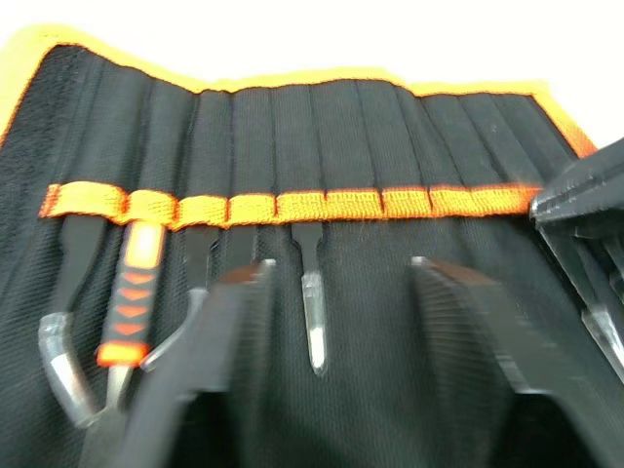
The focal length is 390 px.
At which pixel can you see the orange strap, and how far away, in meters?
[292,206], 0.120 meters

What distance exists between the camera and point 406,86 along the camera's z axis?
16.7 cm

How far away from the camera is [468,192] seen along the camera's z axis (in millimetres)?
130

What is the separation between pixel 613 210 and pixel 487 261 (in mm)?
37

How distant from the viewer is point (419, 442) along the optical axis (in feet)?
0.270

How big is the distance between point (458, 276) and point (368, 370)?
30mm

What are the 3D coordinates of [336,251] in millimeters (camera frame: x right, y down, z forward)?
(8, 5, 115)

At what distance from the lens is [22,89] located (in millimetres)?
122

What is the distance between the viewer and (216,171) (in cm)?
12.8

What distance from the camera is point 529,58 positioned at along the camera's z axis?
0.618 ft

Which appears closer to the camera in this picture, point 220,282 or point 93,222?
point 220,282

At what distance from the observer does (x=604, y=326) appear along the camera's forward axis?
107 millimetres

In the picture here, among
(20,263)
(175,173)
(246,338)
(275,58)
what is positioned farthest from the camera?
(275,58)

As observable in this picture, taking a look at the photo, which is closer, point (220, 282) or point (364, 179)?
point (220, 282)

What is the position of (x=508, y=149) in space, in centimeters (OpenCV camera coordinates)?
(7.6, -3.2, 14.6)

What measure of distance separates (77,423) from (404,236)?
0.096 metres

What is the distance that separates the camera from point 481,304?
70 millimetres

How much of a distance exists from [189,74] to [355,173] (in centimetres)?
8.9
